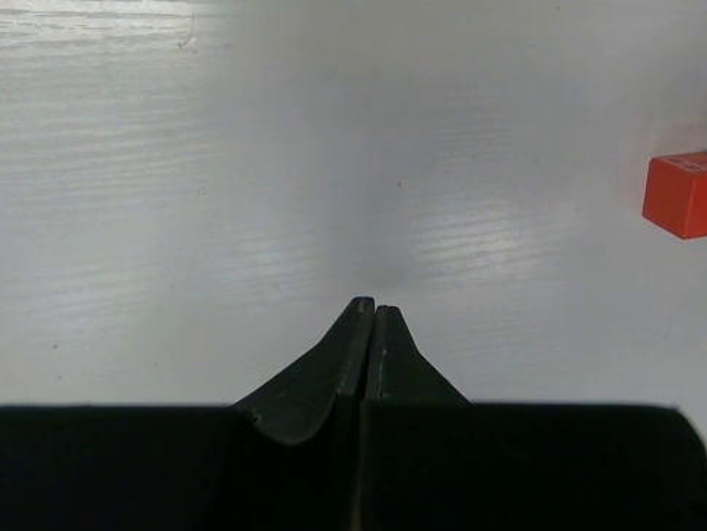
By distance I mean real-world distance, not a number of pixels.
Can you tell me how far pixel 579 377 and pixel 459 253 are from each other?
11.0 cm

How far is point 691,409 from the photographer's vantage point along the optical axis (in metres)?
0.33

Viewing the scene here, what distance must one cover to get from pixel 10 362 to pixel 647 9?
0.30m

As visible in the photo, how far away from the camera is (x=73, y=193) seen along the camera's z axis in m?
0.22

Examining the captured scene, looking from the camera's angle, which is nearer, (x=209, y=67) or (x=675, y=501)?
(x=675, y=501)

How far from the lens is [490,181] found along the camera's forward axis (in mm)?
245

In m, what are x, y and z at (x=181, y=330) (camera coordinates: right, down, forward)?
(-0.073, 0.027, 0.250)

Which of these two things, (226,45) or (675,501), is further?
(226,45)

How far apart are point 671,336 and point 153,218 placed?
271 millimetres

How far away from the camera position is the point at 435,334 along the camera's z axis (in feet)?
0.90

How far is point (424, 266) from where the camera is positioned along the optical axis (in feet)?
0.84

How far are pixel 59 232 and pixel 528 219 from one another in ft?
0.64

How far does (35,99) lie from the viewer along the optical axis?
7.95 inches

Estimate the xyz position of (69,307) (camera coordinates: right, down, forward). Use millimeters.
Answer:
(-113, 16, 237)

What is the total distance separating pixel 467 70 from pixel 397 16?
0.115 feet

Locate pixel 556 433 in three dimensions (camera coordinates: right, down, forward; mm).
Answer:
(12, 10, 33)

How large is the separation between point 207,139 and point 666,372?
276 millimetres

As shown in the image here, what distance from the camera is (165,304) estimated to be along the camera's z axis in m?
0.24

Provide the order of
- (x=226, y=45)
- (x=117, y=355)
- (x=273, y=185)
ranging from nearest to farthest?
(x=226, y=45)
(x=273, y=185)
(x=117, y=355)

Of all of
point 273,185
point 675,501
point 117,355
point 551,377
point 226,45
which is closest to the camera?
point 675,501

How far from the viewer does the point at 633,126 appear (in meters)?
0.24

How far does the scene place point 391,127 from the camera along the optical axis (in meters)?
0.23

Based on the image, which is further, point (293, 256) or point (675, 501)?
point (293, 256)
